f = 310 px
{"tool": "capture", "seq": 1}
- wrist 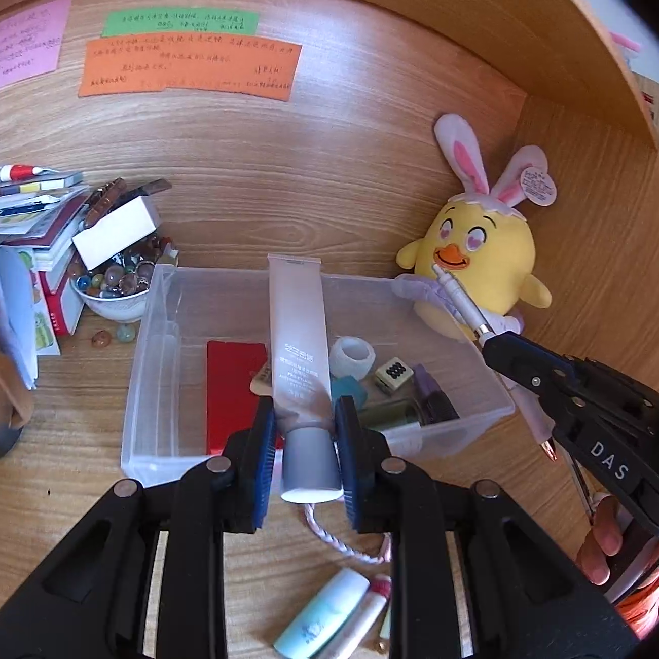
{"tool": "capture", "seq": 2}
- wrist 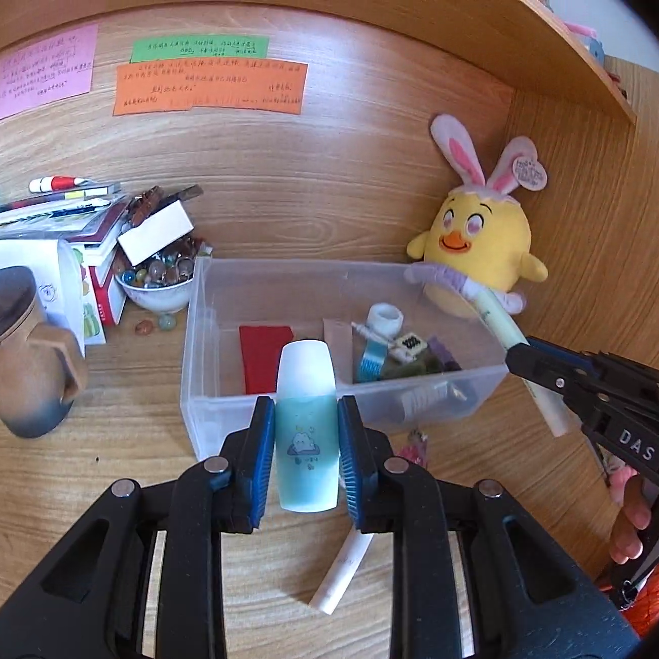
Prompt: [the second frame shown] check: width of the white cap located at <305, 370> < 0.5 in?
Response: nope

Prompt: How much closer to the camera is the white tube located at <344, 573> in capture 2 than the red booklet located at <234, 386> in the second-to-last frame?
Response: 3 in

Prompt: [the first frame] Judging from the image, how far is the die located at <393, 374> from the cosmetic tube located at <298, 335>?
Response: 6 in

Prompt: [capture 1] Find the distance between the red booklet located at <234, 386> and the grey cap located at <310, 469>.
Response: 6 in

